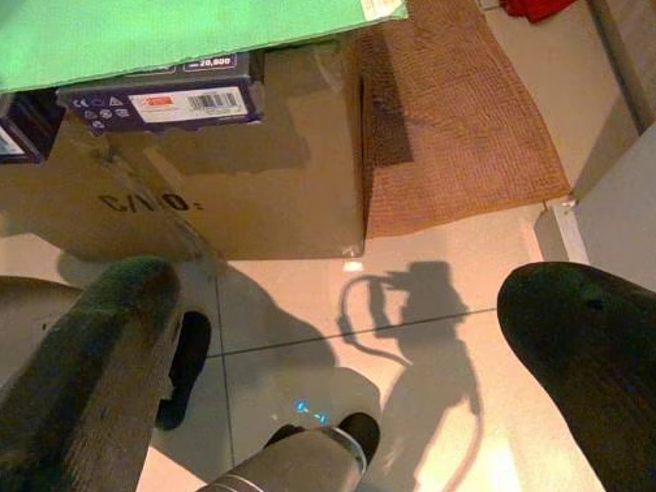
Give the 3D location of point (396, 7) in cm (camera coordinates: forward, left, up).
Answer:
(33.0, -4.2, 15.0)

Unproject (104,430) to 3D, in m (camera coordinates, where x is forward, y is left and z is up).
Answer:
(0.064, 0.028, -0.023)

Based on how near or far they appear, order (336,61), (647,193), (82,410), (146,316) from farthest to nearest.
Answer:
(647,193) → (336,61) → (146,316) → (82,410)

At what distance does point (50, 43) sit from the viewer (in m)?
0.348

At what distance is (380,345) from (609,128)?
0.499m

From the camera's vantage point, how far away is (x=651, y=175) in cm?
54.4

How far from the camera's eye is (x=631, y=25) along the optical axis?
76.1 centimetres

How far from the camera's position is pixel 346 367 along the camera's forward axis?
793 mm

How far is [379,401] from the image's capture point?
772mm

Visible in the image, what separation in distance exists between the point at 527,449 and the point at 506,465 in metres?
0.036

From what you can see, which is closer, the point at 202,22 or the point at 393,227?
the point at 202,22

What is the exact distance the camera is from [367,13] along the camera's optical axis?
330 mm

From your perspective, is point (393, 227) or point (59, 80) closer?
point (59, 80)

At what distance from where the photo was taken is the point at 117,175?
563mm

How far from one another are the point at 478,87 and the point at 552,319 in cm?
86.8

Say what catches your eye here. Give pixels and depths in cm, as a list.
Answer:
- brown mat (454, 108): 87.7 cm
- cardboard box (219, 173): 55.8 cm

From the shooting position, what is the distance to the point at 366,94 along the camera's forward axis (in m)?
0.889

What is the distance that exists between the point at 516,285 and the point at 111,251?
83.5cm
